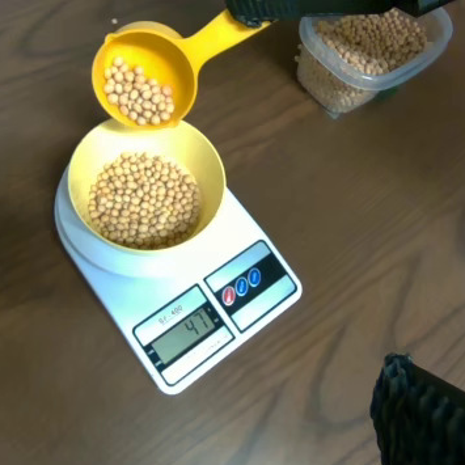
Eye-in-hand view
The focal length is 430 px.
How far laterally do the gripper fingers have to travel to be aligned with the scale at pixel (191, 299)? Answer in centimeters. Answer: 1.1 cm to the right
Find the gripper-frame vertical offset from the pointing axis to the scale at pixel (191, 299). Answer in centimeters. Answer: 13.2 cm down
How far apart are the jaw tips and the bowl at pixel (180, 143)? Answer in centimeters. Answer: approx. 28.6 cm
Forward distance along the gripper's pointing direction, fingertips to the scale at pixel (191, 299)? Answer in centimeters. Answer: approx. 22.5 cm
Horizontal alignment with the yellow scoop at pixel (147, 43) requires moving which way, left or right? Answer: left
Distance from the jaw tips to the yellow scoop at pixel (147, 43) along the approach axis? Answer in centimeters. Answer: approx. 20.8 cm
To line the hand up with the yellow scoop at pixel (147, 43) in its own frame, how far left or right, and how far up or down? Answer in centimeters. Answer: 1.9 cm to the left, 6.3 cm up
